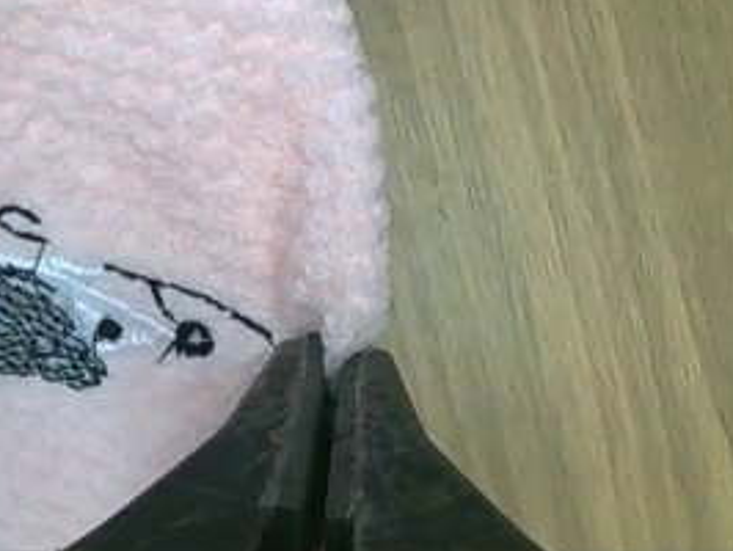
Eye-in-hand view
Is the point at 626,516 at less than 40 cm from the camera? yes
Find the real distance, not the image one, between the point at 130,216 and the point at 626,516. My estimate is 11.6 cm.
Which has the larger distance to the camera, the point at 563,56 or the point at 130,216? That's the point at 563,56.
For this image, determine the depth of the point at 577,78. Approximately 19.0 cm.
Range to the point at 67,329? 15.9 cm or so.
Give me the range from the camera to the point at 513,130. I'd say 18.9 cm.
